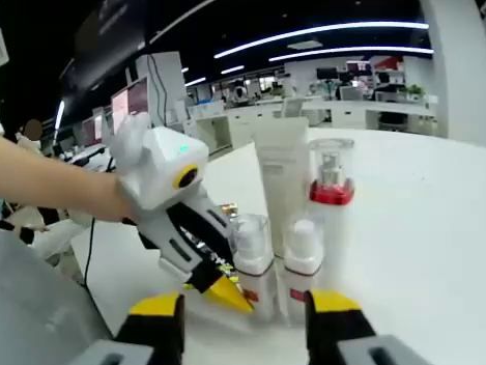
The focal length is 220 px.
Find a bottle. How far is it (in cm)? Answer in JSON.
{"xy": [254, 255], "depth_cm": 15.6}
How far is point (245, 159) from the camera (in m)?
0.762
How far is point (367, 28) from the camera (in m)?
3.260
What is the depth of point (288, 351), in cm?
16.6
